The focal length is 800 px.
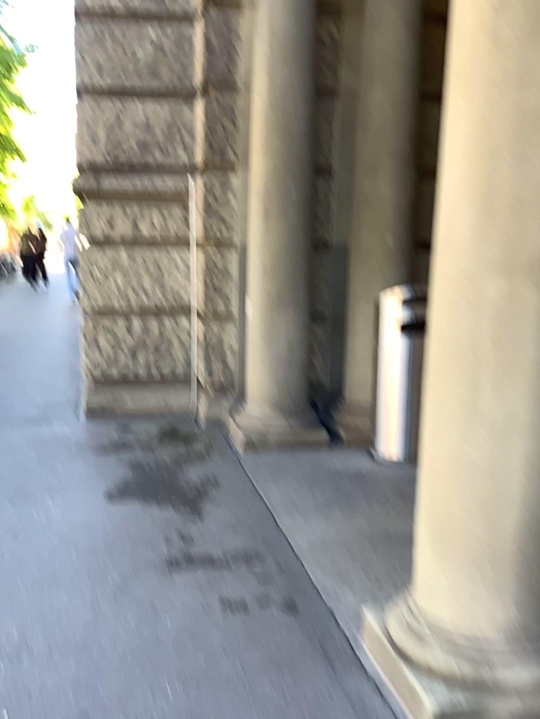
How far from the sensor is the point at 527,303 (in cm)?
210

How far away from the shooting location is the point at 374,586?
3.16 m

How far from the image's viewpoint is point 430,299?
7.33ft

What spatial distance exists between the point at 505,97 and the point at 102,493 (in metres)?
3.00

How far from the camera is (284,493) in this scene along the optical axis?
14.2ft

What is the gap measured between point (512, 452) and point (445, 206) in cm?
69

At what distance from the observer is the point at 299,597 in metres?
3.06

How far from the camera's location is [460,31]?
2.11 metres

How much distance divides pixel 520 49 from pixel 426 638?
1.62 metres

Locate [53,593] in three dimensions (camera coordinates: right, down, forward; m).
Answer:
(-0.85, 0.92, 3.07)

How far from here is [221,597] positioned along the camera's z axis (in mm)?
3058

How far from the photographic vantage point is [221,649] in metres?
2.66

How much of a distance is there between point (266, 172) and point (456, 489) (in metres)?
3.14

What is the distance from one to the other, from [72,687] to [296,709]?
699 mm

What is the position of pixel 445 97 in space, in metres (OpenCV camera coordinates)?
(0.46, -0.69, 2.17)

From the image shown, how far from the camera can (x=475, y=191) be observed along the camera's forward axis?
2.12 metres

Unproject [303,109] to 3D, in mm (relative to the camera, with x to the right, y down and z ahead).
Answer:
(202, -1515, 4920)
